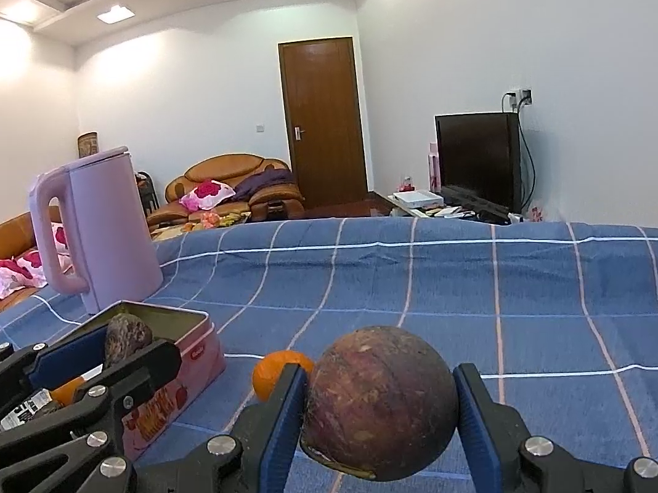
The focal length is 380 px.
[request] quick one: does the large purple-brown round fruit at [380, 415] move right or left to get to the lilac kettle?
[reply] left
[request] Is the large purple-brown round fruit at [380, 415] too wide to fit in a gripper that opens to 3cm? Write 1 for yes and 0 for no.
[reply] 1
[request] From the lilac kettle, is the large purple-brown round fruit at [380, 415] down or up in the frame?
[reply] down
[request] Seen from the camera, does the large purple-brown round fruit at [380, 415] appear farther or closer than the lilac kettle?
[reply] closer
